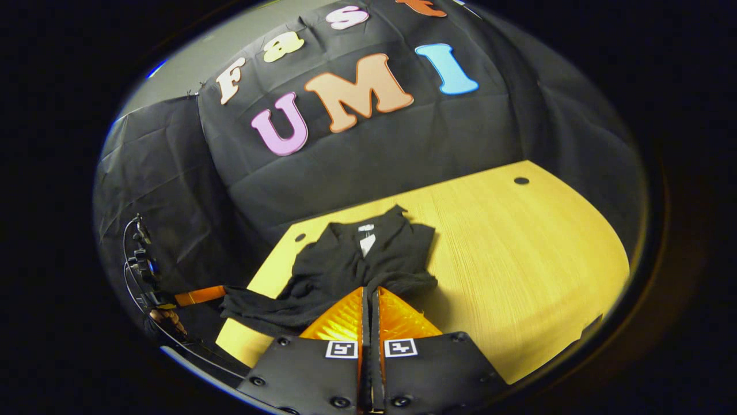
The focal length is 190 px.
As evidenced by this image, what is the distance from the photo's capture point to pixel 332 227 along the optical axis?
0.639 meters

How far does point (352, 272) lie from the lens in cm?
41.5

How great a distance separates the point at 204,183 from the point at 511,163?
63.98 inches

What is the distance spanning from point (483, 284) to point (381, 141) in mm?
668

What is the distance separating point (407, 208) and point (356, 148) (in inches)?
14.18

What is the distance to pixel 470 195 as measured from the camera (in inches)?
21.00

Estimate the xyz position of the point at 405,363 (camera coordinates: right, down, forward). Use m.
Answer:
(0.016, 0.061, 0.054)

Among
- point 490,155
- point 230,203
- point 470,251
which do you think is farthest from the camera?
point 230,203

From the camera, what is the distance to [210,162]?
0.838 metres

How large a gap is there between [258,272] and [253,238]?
66.0 centimetres

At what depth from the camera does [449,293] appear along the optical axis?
30.0cm

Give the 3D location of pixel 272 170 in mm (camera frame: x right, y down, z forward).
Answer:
(-463, -314, 843)

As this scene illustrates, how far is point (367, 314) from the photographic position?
0.339 feet

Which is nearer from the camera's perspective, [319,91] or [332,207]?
[319,91]

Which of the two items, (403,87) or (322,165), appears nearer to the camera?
(403,87)

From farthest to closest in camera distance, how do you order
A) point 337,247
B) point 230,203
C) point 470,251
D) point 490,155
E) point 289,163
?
point 230,203 > point 289,163 > point 490,155 > point 337,247 > point 470,251

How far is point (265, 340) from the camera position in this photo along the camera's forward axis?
0.312m

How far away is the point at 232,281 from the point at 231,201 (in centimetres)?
59.0

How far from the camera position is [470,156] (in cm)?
66.2

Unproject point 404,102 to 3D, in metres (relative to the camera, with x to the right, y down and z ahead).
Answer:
(0.153, -0.541, 0.582)

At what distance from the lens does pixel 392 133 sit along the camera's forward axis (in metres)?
0.668

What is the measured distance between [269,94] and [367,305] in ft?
3.295

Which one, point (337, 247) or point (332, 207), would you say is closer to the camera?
point (337, 247)
